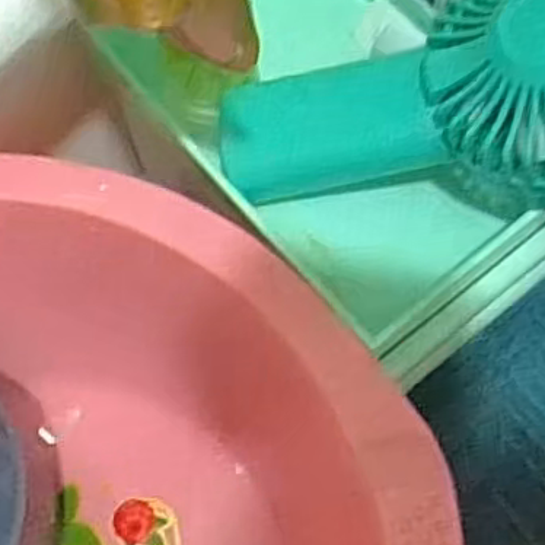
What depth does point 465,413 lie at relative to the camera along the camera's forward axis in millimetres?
376

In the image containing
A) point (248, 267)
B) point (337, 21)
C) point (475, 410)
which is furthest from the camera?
point (475, 410)

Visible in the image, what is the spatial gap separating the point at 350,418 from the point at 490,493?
0.440 feet

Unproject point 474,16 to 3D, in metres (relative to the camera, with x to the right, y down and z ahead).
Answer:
(0.062, -0.078, 0.271)

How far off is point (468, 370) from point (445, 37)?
0.524 ft

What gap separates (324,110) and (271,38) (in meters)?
0.079

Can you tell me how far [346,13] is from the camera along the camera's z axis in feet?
1.109

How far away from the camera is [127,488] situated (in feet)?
1.198

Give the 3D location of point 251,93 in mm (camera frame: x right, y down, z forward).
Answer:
(-7, -58, 293)

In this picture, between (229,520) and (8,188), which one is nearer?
(8,188)

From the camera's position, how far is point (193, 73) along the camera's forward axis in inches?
12.64

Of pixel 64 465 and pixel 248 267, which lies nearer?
pixel 248 267

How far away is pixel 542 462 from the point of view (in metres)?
0.365

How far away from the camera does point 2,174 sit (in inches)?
11.78

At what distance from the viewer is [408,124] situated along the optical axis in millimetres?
283

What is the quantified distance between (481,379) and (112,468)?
0.159 meters

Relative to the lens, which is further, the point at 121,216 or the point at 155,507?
the point at 155,507

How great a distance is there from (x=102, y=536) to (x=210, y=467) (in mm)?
51

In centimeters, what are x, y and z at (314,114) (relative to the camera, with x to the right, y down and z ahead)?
(1.4, -5.1, 29.1)

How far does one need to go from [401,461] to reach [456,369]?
14.0 centimetres

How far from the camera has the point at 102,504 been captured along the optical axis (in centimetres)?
36.5

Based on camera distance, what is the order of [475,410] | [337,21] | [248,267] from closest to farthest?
[248,267]
[337,21]
[475,410]

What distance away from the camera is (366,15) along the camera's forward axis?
33.2 cm
